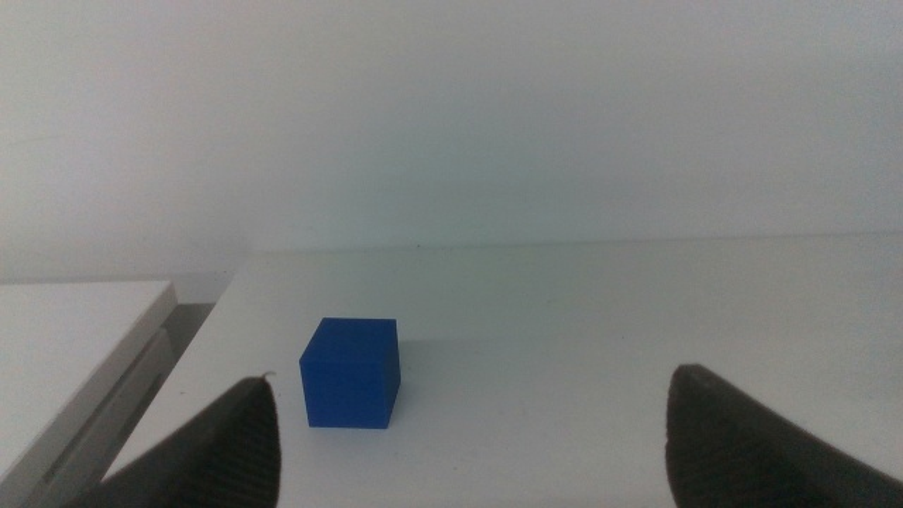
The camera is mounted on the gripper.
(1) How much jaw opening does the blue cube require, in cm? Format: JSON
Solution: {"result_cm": 6.6}
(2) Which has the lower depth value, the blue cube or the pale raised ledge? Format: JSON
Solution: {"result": "blue cube"}
